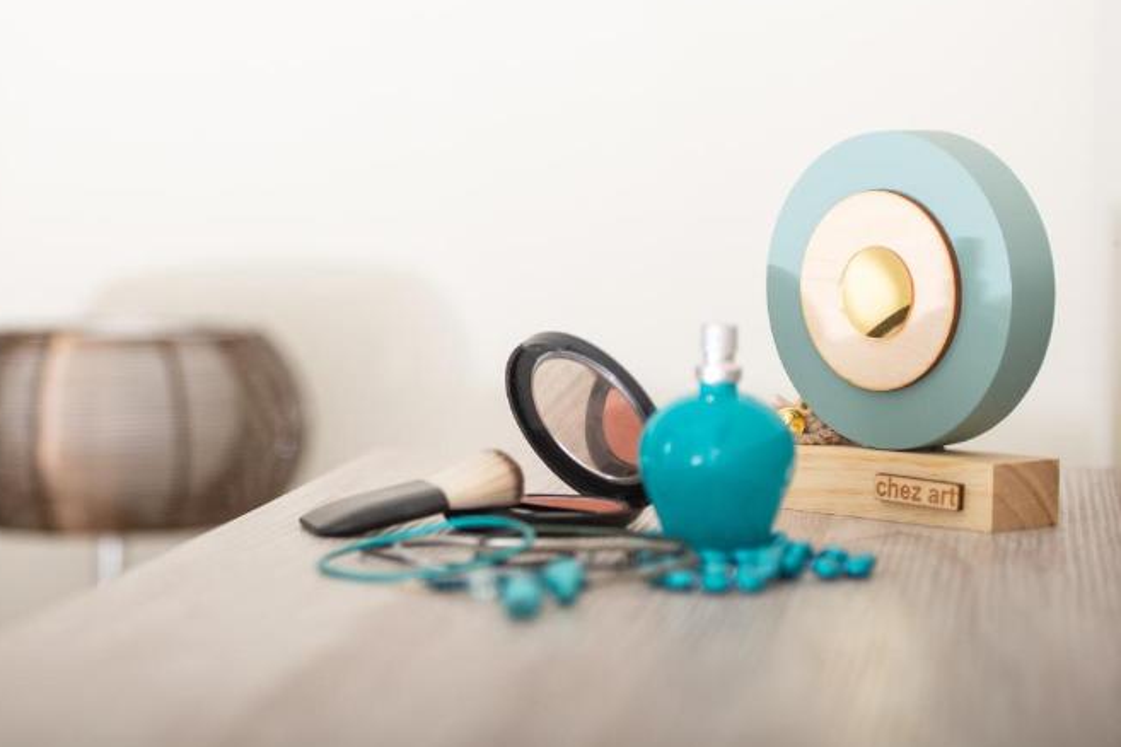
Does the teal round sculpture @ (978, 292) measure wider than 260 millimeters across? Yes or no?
No
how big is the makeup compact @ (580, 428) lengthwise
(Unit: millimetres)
85
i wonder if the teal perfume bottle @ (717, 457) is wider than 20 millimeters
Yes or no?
Yes
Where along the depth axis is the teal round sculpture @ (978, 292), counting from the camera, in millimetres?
939
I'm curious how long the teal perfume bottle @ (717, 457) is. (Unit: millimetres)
84
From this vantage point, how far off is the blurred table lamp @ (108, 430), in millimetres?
1406
